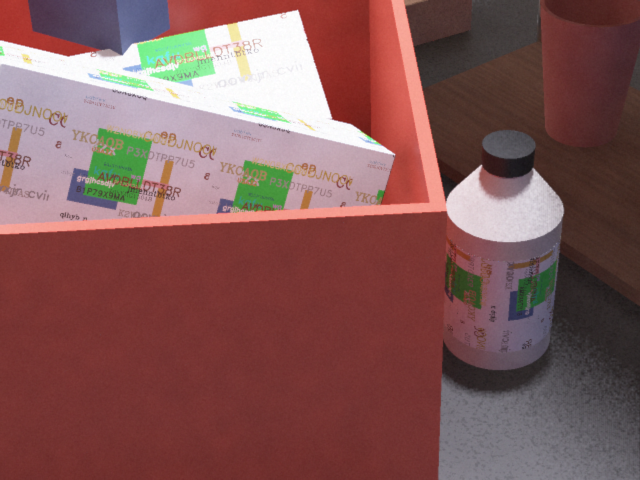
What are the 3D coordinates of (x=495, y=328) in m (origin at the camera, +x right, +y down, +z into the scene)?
(0.106, 0.053, 0.712)

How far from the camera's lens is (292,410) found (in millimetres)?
562

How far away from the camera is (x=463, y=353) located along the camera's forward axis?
0.737 m

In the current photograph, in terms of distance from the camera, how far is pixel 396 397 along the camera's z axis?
1.836 ft

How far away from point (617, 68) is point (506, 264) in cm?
25.1

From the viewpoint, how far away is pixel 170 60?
74.9 cm

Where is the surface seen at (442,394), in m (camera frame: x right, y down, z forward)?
(0.074, 0.094, 0.718)

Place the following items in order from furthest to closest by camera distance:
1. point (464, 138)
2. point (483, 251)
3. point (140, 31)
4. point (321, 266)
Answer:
1. point (464, 138)
2. point (140, 31)
3. point (483, 251)
4. point (321, 266)

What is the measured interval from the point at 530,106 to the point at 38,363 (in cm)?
54.1

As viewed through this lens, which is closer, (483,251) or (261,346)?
(261,346)

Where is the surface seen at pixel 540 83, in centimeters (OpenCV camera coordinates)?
(18.4, -13.0, 98.7)

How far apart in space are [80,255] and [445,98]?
1.735 ft

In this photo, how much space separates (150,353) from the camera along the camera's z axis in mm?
537

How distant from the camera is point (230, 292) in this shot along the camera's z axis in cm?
51.7

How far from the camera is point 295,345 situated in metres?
0.537

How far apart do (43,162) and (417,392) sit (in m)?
0.204

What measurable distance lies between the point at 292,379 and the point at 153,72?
0.274 m

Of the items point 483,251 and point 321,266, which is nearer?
point 321,266

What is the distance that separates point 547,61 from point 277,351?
0.432 metres

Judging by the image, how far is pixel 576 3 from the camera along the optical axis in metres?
0.902

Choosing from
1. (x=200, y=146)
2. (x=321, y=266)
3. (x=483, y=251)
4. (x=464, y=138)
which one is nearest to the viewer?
(x=321, y=266)

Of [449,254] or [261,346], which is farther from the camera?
[449,254]

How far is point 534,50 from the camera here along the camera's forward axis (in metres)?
1.033
